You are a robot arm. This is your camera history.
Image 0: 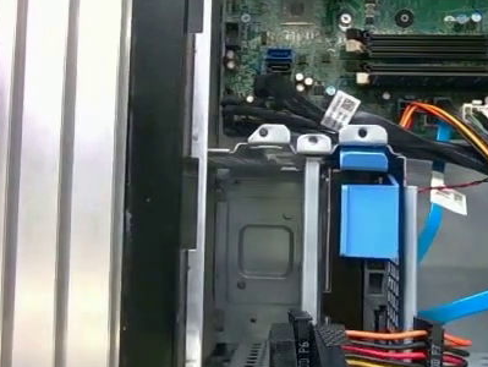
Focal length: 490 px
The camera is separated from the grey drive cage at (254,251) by 0.334 metres.
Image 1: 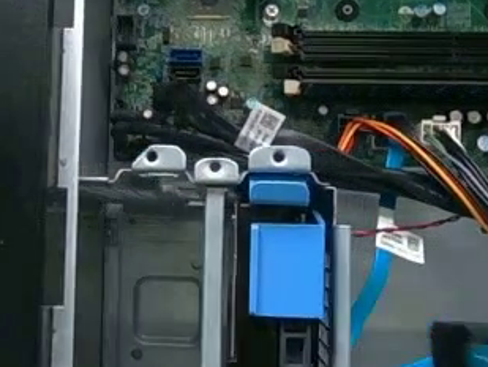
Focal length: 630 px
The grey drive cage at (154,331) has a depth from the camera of 0.327 metres.
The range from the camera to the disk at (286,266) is 0.177 metres.
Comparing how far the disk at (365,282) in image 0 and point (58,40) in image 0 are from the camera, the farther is point (58,40) in image 0.
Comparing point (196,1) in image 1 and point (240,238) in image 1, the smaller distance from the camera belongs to point (240,238) in image 1.
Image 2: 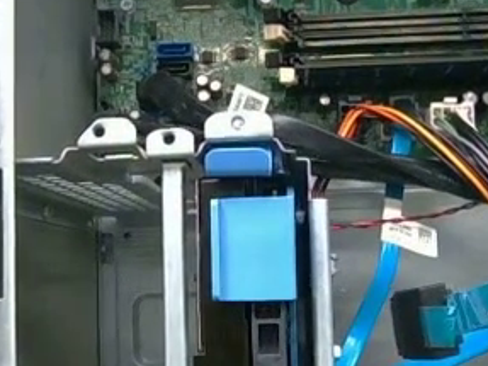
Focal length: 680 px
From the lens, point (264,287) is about 0.168 metres away.
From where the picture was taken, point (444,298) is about 0.204 metres away.
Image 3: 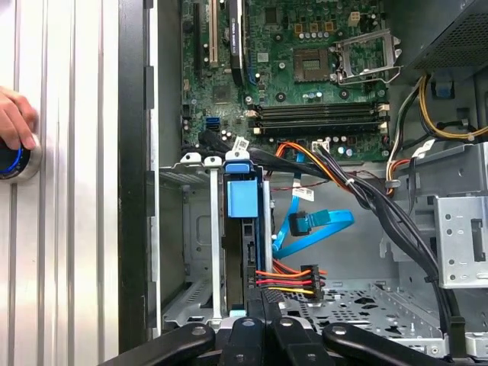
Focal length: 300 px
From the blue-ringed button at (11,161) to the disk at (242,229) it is 0.324 metres.
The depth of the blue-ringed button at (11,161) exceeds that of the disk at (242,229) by 0.146 metres.
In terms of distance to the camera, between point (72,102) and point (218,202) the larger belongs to point (72,102).
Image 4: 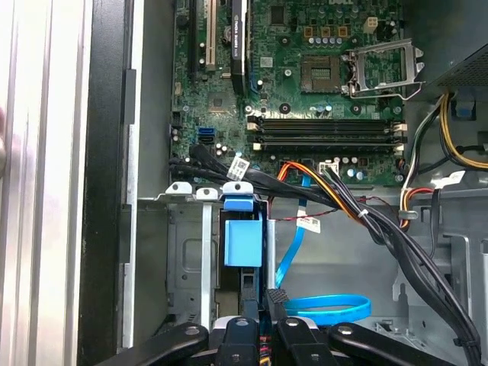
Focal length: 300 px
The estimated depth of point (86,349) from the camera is 0.154 metres.
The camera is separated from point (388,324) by 0.314 metres.
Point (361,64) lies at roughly 0.314 metres from the camera.
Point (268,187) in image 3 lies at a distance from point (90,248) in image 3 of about 0.277 metres.
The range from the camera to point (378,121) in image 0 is 0.243 metres.
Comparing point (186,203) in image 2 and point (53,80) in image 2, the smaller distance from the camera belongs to point (186,203) in image 2.
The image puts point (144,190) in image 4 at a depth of 0.184 metres.
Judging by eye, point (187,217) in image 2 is 0.178 metres from the camera.
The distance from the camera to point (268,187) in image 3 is 0.227 metres.
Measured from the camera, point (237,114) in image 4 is 0.320 metres away.
